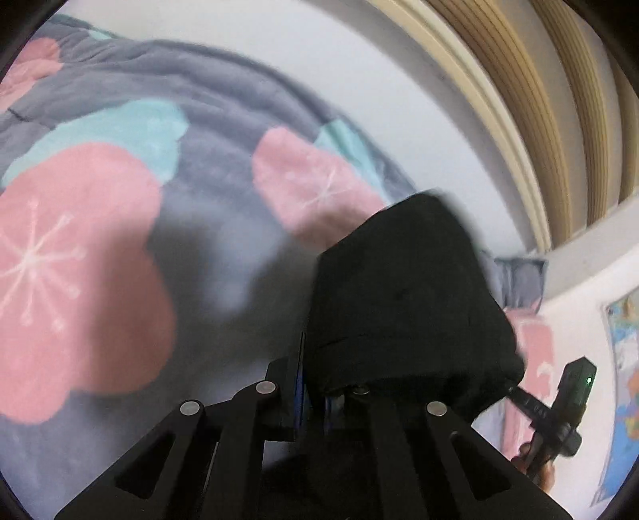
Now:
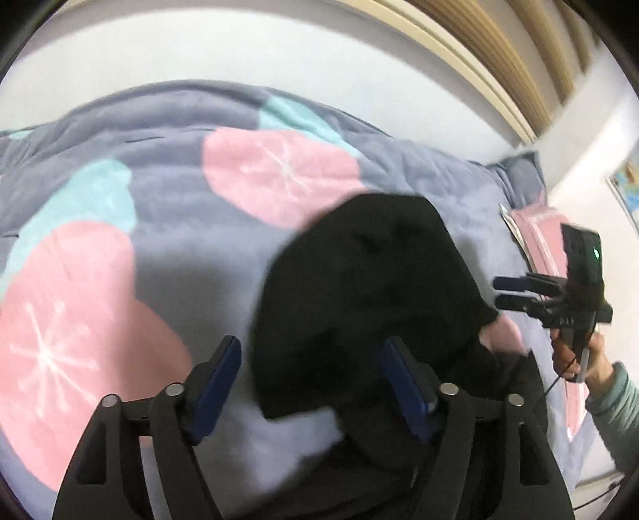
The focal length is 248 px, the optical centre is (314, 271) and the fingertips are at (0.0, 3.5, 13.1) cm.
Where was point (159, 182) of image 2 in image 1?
[208, 149]
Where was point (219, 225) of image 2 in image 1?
[247, 216]
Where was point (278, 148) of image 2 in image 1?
[324, 170]
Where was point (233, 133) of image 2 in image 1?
[292, 137]
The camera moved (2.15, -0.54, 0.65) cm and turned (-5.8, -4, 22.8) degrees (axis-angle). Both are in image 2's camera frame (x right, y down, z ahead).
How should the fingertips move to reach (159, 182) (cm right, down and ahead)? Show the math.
In image 1: (208, 149)
Lens distortion: too large to triangulate
Depth ≈ 20.2 cm
Right of the camera ≈ -15.7 cm
Down from the camera ≈ -9.0 cm
Offset = (right, down, depth) − fingertips = (-15.7, -9.0, 20.2) − (0.0, 3.5, 13.1) = (-15.7, -12.5, 7.1) cm
Between the fingers? no
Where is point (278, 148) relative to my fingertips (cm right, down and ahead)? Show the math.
In image 1: (324, 170)
Lens distortion: too large to triangulate
Depth ≈ 28.8 cm
Right of the camera ≈ -4.7 cm
Down from the camera ≈ -15.8 cm
Offset = (right, down, depth) − fingertips = (-4.7, -15.8, 28.8) − (0.0, 3.5, 13.1) = (-4.7, -19.3, 15.7) cm
Between the fingers? no
